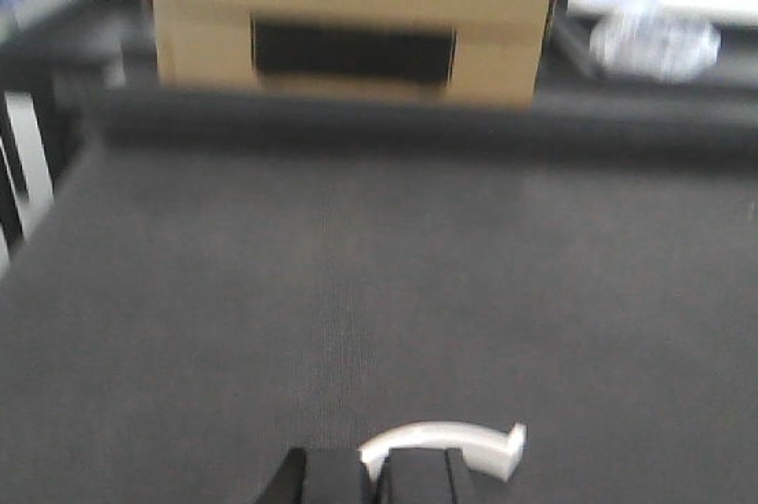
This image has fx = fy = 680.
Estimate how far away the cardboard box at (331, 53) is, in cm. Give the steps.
True span ≈ 45.4 cm
Edges: (159, 53), (540, 53)
Apparent span = 540 - 159 = 381 px
Depth = focal length * true span / apparent span = 680 * 45.4 / 381 = 81.0 cm
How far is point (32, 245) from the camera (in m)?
0.645
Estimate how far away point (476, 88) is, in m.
0.841
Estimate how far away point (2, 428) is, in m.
0.467
